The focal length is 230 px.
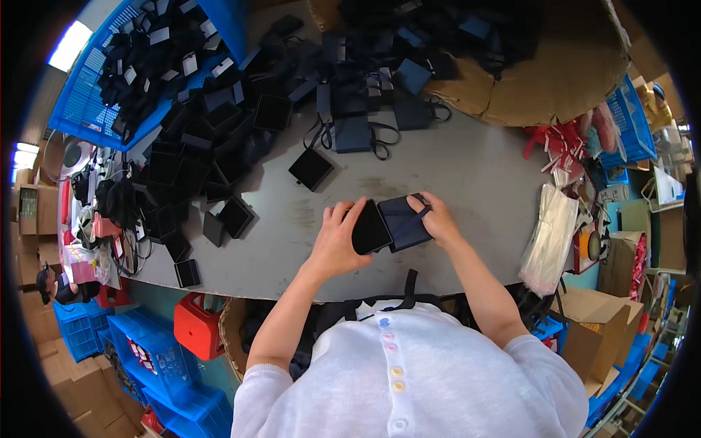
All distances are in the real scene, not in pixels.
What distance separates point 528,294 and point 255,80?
3.855ft

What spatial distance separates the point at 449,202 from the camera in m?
0.598

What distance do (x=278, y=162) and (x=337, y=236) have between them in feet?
1.164

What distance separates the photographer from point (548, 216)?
56.6 centimetres

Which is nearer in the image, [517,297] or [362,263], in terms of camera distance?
[362,263]

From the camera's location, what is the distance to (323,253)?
358 mm

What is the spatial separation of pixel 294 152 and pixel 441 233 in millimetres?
447

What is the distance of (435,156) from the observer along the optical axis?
1.960ft

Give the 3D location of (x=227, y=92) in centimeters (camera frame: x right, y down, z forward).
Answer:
(-40.3, -39.8, 51.2)

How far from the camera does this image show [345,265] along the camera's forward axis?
0.360 meters

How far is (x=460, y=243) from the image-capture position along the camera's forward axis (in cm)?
36.8

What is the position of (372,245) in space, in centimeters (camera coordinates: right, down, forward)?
(2.3, 3.9, 40.0)

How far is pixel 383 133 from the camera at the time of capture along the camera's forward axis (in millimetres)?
597

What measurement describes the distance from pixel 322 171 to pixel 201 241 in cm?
45.1

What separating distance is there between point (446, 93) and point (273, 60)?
22.22 inches

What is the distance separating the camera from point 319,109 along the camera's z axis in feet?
1.693

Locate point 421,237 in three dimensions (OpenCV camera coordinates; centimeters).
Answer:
(11.3, 2.6, 40.3)

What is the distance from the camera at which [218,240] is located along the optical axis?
22.26 inches

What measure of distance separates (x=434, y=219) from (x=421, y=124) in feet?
1.160
